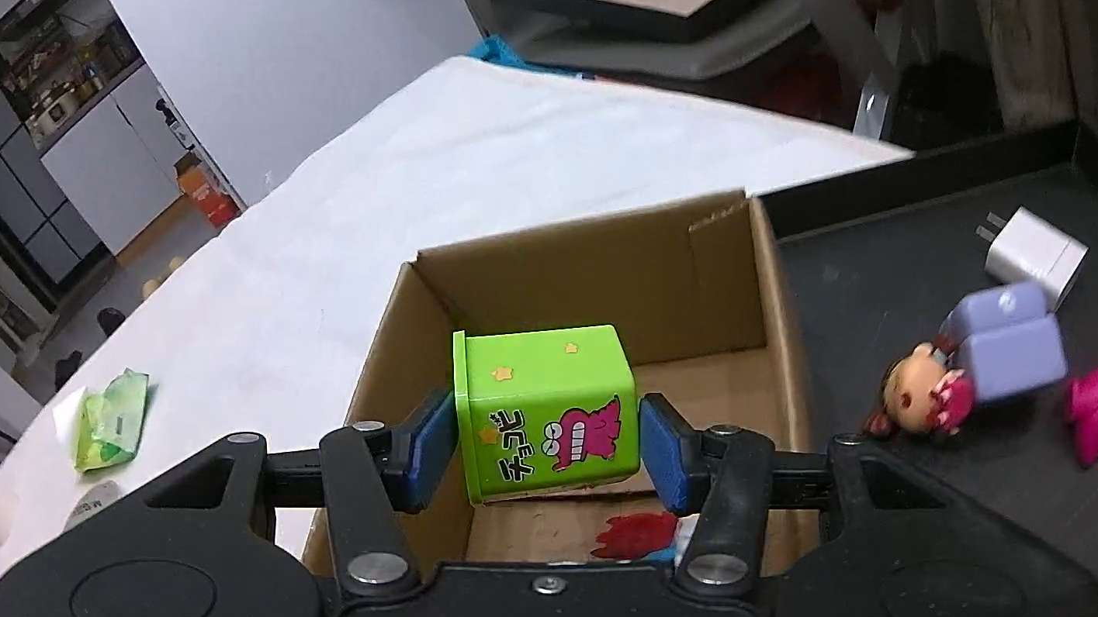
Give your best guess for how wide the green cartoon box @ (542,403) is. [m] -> approximately 0.040 m
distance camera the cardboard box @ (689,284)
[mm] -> approximately 237 mm
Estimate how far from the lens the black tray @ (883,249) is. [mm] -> approximately 270 mm
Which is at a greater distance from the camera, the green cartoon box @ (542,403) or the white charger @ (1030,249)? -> the white charger
